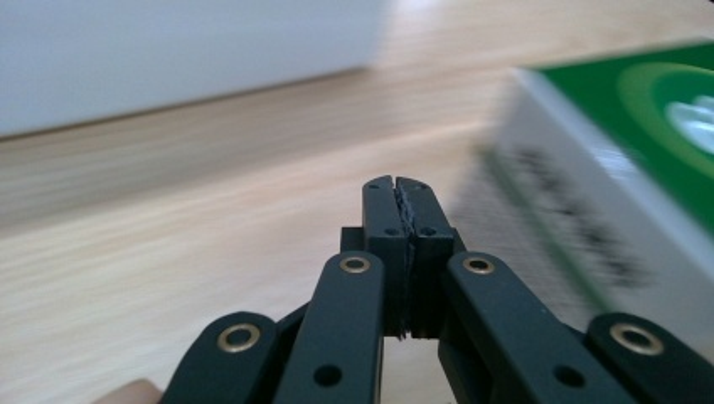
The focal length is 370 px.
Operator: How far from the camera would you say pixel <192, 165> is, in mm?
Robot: 163mm
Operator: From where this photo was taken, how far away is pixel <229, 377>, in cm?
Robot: 5.0cm
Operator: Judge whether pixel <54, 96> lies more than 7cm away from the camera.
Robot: Yes
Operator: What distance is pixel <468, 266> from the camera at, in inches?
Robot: 2.9in
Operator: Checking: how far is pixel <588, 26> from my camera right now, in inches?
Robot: 11.5in
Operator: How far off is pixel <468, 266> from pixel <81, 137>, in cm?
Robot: 17.9cm
